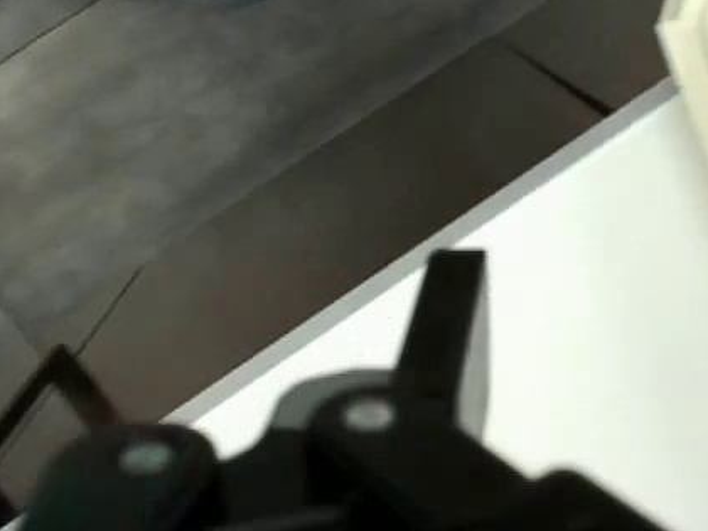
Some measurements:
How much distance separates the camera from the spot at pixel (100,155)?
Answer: 1.38 metres
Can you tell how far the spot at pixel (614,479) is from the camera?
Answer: 0.51 metres
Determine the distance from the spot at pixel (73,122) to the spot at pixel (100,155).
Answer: 0.04 metres
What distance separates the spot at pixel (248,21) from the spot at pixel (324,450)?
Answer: 1.26 metres
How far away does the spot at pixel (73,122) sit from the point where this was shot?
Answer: 1.38 metres
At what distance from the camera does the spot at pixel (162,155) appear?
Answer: 1.38 metres
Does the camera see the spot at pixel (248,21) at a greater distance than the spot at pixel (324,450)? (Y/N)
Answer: Y
